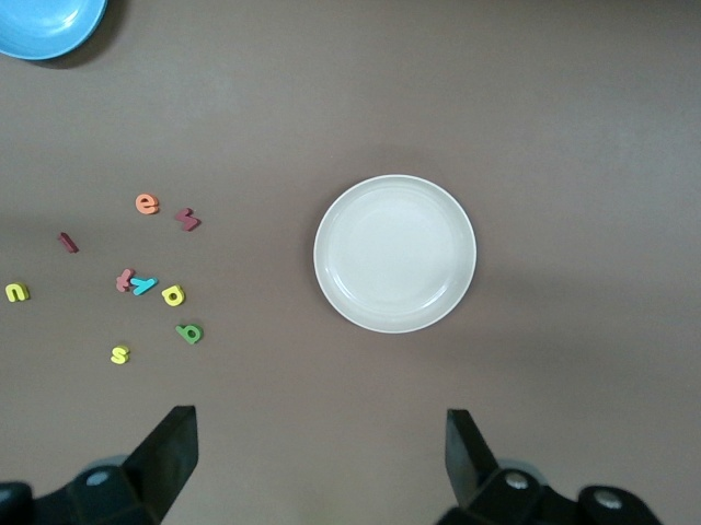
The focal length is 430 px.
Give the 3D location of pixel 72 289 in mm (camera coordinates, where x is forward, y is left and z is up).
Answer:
(577, 385, -35)

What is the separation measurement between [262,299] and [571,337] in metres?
0.413

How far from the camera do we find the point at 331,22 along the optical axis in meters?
0.491

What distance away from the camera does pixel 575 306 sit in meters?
0.549

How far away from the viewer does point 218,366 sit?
59.3cm

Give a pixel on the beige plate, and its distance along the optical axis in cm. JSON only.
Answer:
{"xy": [395, 255], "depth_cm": 54.0}

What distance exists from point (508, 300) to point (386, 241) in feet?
0.586

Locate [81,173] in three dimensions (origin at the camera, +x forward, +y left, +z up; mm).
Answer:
(542, 351, 118)

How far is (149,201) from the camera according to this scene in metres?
0.538

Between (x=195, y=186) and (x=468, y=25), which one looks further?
(x=195, y=186)

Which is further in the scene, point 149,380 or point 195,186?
point 149,380

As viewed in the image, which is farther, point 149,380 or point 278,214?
point 149,380

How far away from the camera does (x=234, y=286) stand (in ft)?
1.855

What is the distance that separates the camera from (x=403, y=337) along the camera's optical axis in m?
0.569

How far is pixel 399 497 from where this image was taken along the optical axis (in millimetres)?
622

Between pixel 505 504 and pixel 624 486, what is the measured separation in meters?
0.668

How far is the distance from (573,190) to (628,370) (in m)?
0.257

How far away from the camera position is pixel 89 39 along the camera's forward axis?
50.8 cm
